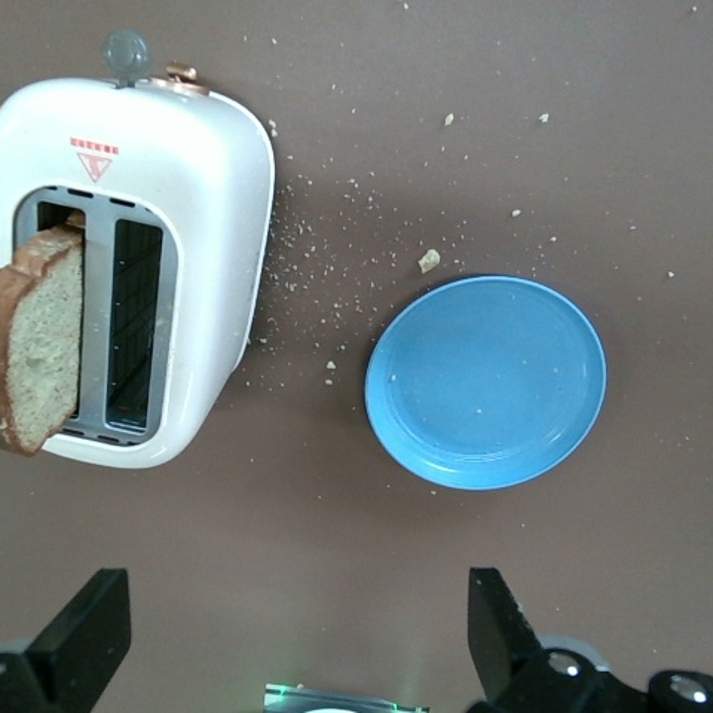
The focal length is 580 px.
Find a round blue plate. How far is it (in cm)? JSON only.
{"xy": [486, 382], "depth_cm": 49.6}
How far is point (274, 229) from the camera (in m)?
0.456
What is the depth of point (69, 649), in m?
0.117
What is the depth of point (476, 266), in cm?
46.1
